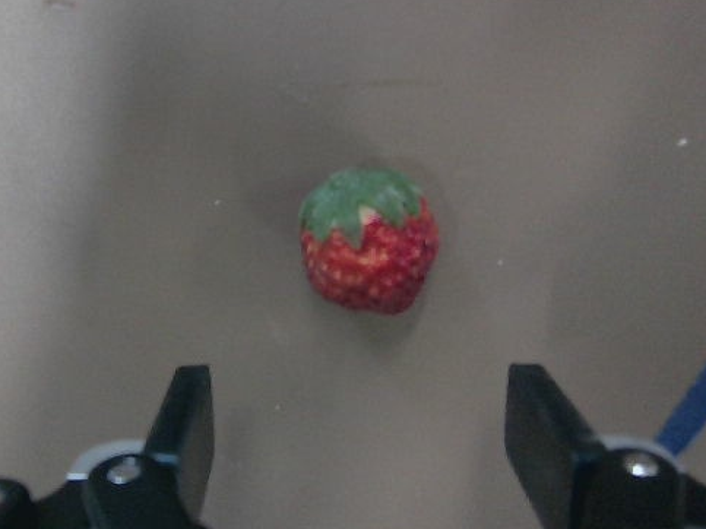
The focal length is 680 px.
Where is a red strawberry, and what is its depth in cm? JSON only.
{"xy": [367, 222], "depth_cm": 14.8}
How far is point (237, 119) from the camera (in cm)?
16.5
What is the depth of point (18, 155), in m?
0.174
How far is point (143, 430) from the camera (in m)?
0.198
